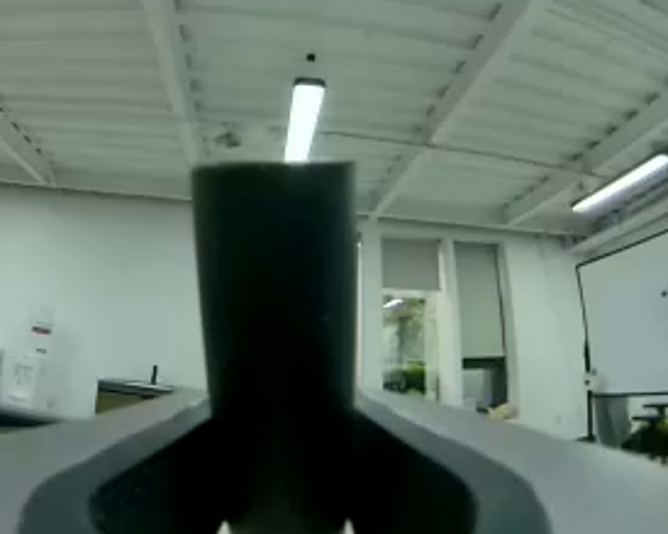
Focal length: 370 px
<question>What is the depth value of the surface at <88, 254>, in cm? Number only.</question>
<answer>329.5</answer>
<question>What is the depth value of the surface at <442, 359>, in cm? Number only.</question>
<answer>405.3</answer>
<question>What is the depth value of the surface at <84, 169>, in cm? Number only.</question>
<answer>326.7</answer>
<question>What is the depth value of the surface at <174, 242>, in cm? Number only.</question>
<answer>353.9</answer>
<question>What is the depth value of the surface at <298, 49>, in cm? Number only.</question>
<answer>193.0</answer>
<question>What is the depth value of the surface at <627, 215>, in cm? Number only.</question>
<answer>368.8</answer>
